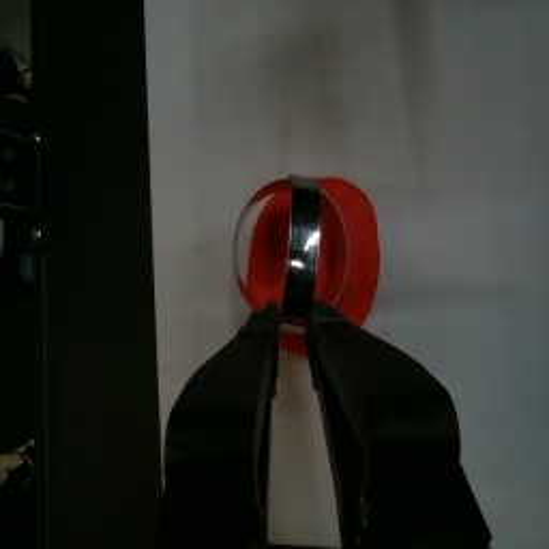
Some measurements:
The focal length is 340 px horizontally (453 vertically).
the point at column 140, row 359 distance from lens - 0.230 m
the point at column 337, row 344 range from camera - 0.100 m
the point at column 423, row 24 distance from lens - 0.197 m
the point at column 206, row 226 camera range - 0.224 m
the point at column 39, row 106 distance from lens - 0.269 m
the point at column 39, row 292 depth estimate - 0.257 m
